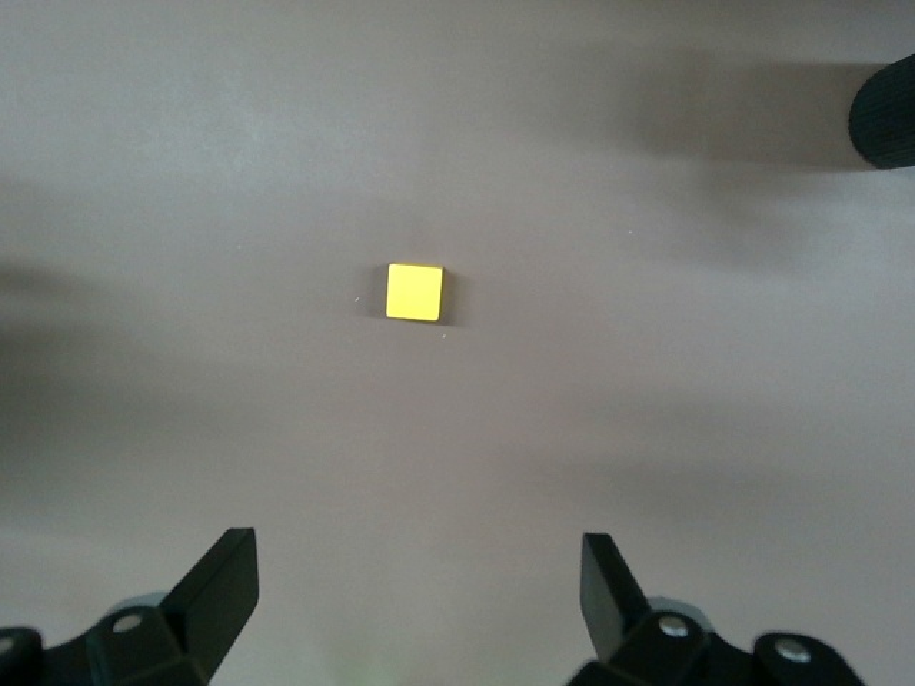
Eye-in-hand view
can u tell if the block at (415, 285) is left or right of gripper Left
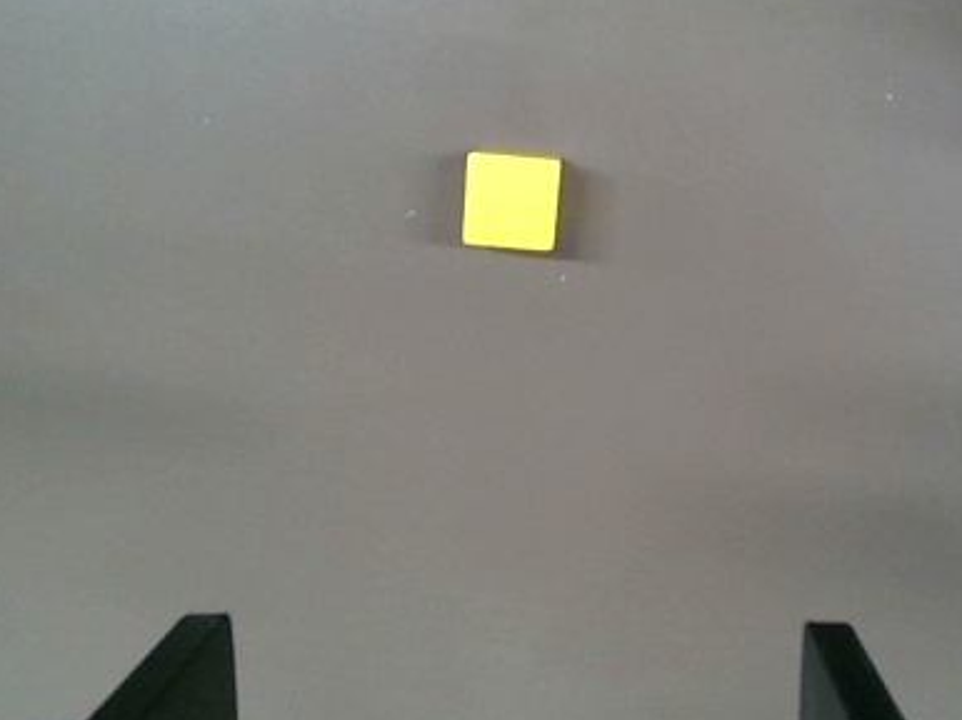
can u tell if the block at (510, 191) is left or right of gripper Left
